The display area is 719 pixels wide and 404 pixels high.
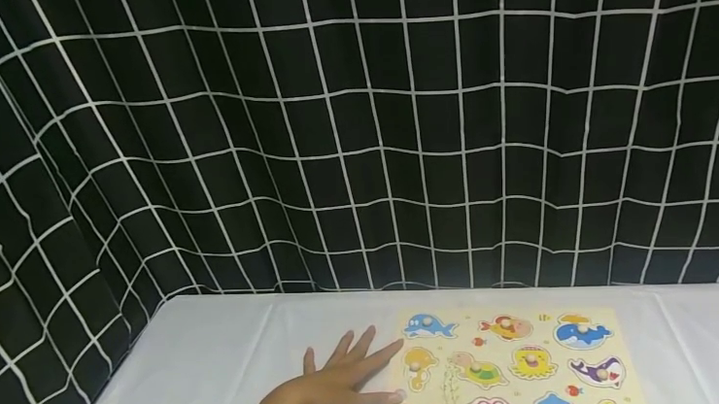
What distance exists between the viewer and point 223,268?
0.784m

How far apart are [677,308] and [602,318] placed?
0.348 feet

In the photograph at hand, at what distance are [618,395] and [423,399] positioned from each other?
0.222 meters

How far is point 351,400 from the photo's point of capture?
56.7cm

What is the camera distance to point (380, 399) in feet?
1.906

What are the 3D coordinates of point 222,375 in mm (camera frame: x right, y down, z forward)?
(-174, 247, 663)

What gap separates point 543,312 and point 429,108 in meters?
0.339

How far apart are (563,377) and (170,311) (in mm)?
571

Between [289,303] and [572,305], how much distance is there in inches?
16.27

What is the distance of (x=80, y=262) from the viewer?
0.618m

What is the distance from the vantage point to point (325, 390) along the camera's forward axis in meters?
0.556

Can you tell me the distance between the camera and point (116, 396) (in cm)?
65.9

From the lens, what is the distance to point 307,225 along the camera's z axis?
728 millimetres

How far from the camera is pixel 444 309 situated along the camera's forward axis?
0.699m

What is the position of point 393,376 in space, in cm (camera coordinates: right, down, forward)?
(4.2, 23.7, 61.1)

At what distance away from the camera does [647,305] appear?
2.118 feet

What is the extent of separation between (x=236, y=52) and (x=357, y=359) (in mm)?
434

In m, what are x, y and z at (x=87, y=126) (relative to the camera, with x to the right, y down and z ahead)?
(-0.334, -0.102, 0.676)
